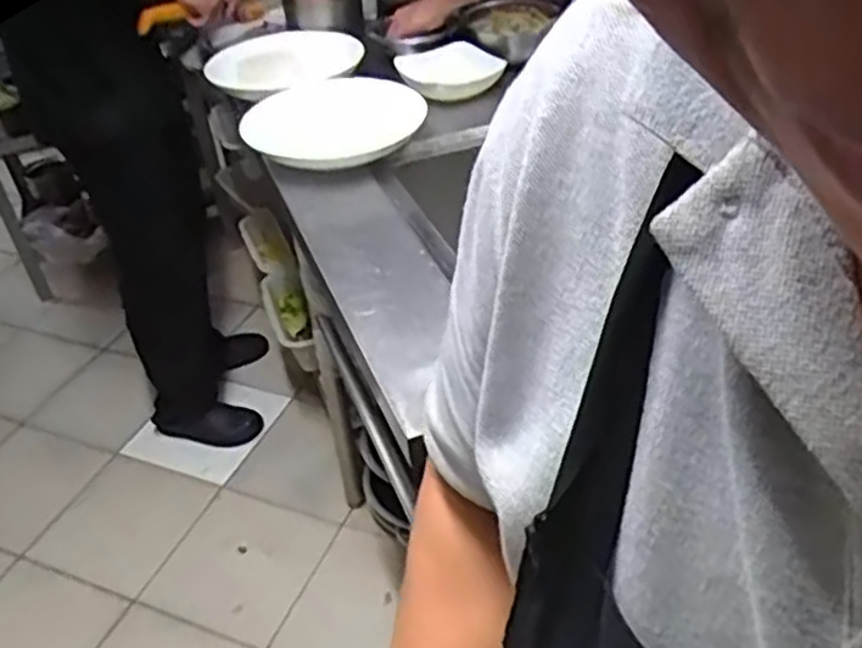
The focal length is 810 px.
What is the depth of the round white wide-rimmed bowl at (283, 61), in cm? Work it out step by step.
Opposite edges: (209, 82), (358, 39)
Actual size ~ 24.1 cm
Size in pixels = sqrt((358 - 209)**2 + (82 - 39)**2) = 155 px
Distance from the camera = focal length * actual size / size in pixels = 810 * 24.1 / 155 = 125.9 cm
